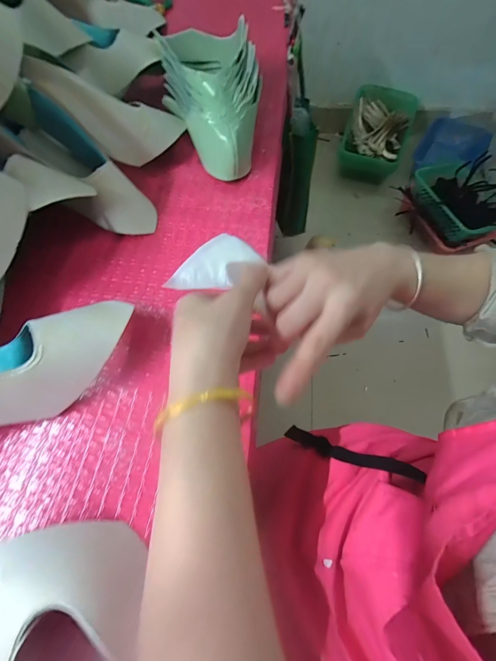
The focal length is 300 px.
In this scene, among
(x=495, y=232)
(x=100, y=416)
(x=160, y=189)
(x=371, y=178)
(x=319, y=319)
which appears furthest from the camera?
(x=371, y=178)

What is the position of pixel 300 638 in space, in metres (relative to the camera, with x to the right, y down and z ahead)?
(0.057, 0.332, 0.323)

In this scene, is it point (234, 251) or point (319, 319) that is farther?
point (234, 251)

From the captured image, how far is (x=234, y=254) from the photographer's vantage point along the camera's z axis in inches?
15.52

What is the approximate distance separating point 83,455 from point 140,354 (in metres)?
0.12

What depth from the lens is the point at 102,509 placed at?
11.23 inches

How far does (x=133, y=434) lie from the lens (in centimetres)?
31.2

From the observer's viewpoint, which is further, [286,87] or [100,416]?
[286,87]

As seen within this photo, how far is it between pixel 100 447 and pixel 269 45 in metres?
0.84

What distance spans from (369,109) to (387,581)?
1.91m

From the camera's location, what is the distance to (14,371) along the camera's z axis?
0.27 metres

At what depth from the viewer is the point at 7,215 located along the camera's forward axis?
0.32 metres

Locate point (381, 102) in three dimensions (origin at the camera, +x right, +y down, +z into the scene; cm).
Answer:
(68.5, -117.0, 153.5)

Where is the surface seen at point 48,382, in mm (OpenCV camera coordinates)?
(-193, 50, 289)

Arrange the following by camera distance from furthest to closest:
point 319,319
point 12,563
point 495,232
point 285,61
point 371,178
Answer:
point 371,178 → point 495,232 → point 285,61 → point 12,563 → point 319,319

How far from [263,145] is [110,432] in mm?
469

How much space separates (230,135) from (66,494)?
18.27 inches

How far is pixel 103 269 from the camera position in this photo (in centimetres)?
40.1

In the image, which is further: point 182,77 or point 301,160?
point 301,160

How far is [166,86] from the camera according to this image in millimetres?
456

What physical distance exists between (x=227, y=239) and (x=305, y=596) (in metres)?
0.44

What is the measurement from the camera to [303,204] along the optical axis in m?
1.12

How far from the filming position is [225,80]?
1.366 ft
